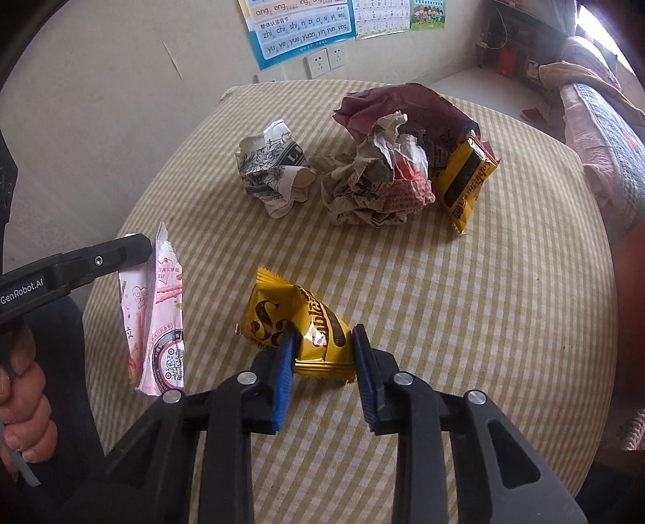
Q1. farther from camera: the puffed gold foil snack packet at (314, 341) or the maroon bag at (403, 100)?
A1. The maroon bag

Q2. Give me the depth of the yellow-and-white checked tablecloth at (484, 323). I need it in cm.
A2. 13.2 cm

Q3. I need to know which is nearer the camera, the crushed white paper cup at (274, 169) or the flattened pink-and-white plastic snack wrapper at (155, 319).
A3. The flattened pink-and-white plastic snack wrapper

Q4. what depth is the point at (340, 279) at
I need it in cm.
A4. 15.8 cm

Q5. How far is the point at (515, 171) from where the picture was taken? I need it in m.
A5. 0.174 m

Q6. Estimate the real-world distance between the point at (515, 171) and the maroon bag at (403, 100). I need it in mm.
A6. 141 mm

